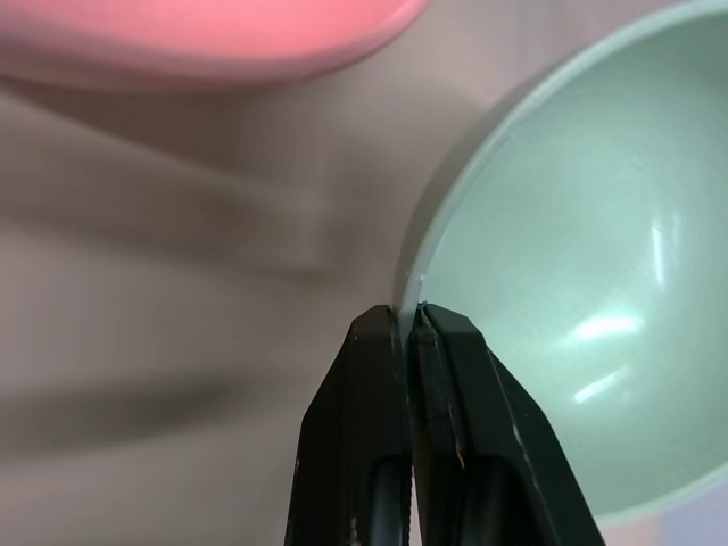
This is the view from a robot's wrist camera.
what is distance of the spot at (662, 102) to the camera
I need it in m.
0.114 m
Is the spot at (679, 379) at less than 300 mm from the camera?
yes
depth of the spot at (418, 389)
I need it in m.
0.072 m
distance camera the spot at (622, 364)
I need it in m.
0.141 m
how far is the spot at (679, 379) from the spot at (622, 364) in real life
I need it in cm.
1.7 cm
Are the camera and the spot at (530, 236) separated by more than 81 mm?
yes
